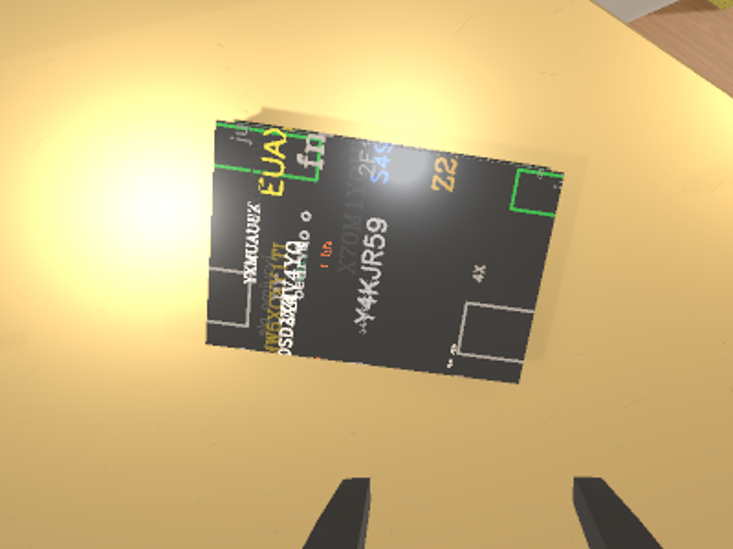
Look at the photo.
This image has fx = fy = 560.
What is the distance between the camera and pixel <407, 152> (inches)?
12.0 in
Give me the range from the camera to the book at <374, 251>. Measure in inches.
12.6 in
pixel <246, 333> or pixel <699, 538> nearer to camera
pixel <246, 333>
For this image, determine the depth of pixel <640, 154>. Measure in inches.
12.8 in
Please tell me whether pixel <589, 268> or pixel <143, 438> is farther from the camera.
pixel <143, 438>
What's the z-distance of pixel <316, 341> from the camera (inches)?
13.3 in
